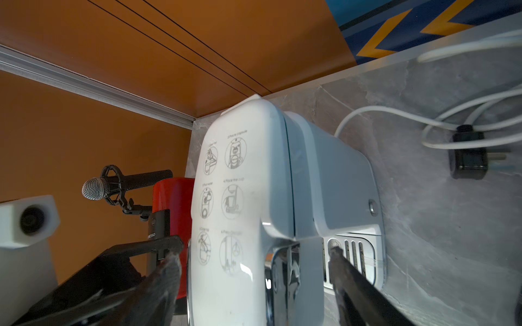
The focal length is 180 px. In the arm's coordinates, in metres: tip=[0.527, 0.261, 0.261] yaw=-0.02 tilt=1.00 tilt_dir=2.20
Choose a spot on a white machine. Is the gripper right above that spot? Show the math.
White machine: pixel (285, 194)
Spot straight below the gripper: (275, 258)
Offset right in the image ~ 0.005 m
Offset up in the image ~ 0.034 m
Image right, in the arm's axes = (cos(yaw), sin(yaw)) = (cos(-0.02), sin(-0.02)) = (1.000, -0.020)
Image up, in the arm's axes = (-sin(yaw), cos(yaw)) = (0.020, 1.000)
Move = offset right * image right + offset up * image up = 0.005 * (1.000, -0.020) + 0.034 * (0.020, 1.000) = (0.006, 0.034) m
New position = tip + move = (0.527, 0.261) + (0.006, 0.034) = (0.533, 0.295) m
Length of the move = sqrt(0.006**2 + 0.034**2) = 0.035 m
Lined up (within 0.02 m)? 0.035 >= 0.02, so no
